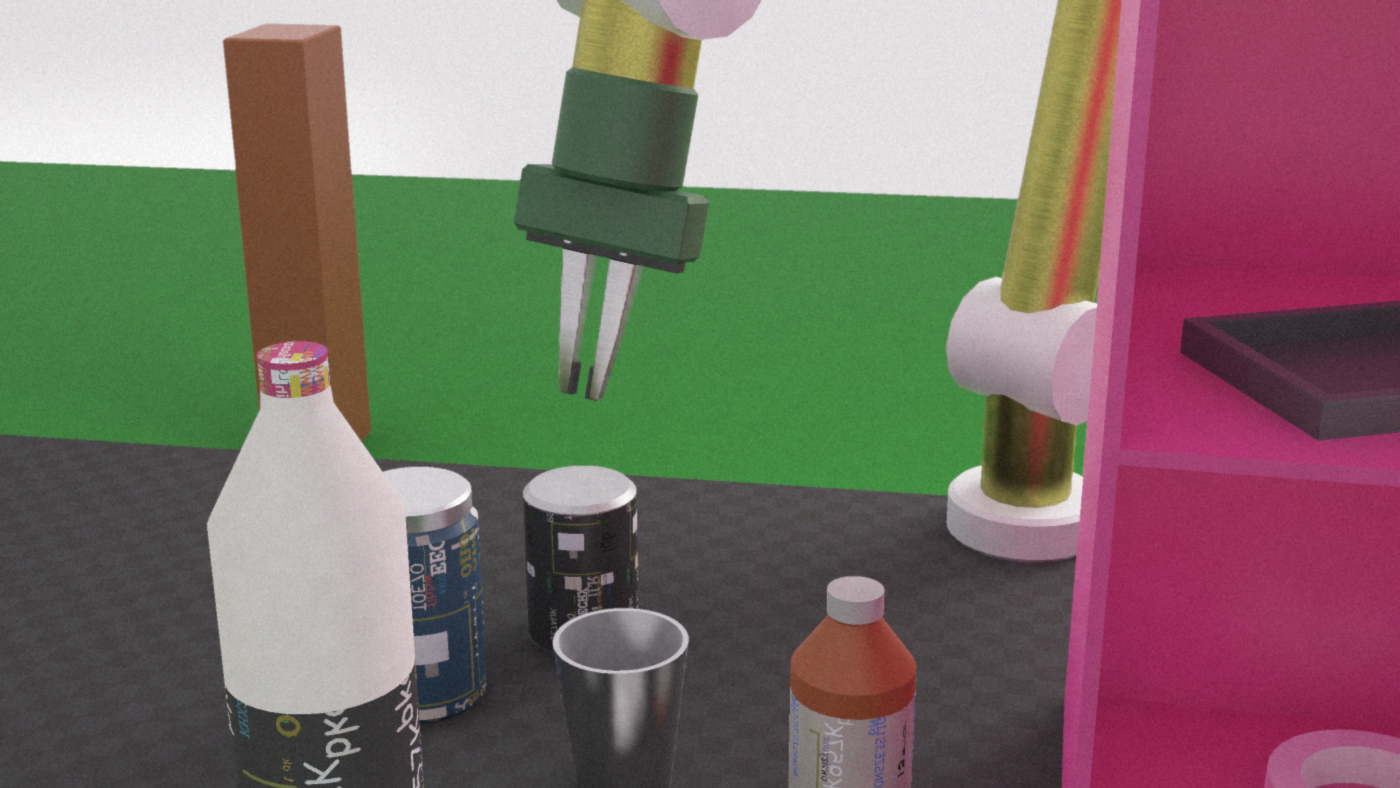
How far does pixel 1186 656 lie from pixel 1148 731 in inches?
2.10

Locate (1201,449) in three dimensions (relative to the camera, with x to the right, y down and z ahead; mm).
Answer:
(208, 23, 712)

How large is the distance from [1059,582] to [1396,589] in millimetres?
273

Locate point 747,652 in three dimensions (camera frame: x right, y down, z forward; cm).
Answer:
(3.1, 17.1, 113.8)

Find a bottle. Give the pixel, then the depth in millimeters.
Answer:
(852,696), 888 millimeters

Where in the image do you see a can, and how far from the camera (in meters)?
[578,546], 1.097 meters

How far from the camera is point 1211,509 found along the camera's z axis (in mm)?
1013

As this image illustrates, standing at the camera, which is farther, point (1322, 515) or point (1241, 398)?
point (1322, 515)

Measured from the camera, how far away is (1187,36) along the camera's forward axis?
3.035ft

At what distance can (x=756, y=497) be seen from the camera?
1.376 m

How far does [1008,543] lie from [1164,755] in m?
0.276

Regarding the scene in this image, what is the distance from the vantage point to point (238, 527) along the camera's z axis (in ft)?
2.458

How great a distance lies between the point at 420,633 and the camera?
102.7cm

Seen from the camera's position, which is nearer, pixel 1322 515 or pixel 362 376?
pixel 1322 515

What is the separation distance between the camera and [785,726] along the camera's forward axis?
3.447 ft

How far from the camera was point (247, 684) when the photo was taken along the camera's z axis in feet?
2.531

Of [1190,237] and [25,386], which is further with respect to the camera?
[25,386]

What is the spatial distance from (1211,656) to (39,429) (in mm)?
3024

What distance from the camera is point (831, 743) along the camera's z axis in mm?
901
